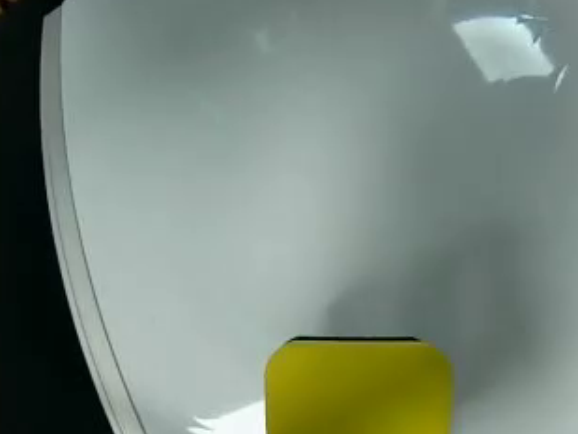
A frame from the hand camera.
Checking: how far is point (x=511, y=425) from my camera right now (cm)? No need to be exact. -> About 13 cm from the camera.
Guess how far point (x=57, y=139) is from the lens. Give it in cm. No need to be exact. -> Depth: 20 cm.
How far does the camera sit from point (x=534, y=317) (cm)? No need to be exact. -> I'd say 14 cm.
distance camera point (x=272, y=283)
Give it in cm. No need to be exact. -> 16 cm, roughly.
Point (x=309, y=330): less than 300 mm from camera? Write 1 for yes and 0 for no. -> 1
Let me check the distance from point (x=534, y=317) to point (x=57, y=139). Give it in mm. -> Estimated: 268 mm.
